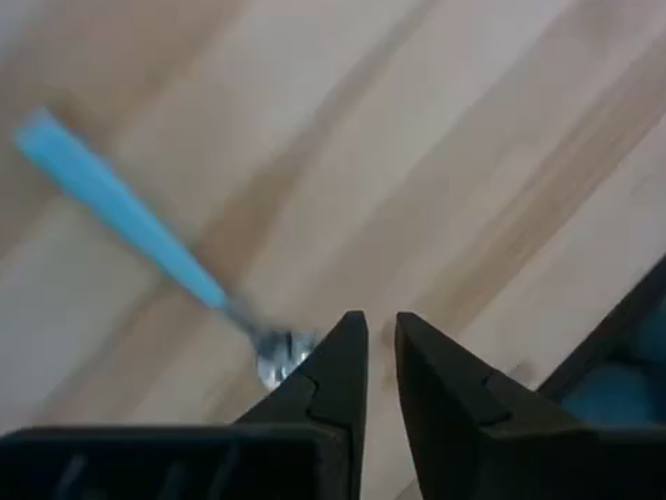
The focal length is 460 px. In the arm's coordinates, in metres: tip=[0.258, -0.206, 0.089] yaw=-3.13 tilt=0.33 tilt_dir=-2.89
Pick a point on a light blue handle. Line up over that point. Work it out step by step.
Light blue handle: at (127, 211)
Going straight down, the gripper lands at: (296, 239)
Gap right in the image ~ -0.064 m
Gap up in the image ~ 0.018 m
Image right, in the arm's axes = (cos(yaw), sin(yaw)) = (cos(-3.13), sin(-3.13)) = (-1.000, -0.012)
Image up, in the arm's axes = (-sin(yaw), cos(yaw)) = (0.012, -1.000)
Move = gap right * image right + gap up * image up = -0.064 * (-1.000, -0.012) + 0.018 * (0.012, -1.000) = (0.064, -0.017) m
New position = tip + move = (0.258, -0.206) + (0.064, -0.017) = (0.322, -0.223) m
Length of the move = sqrt(0.064**2 + (-0.017)**2) = 0.066 m
Already lined up (within 0.02 m)? 0.066 >= 0.02, so no
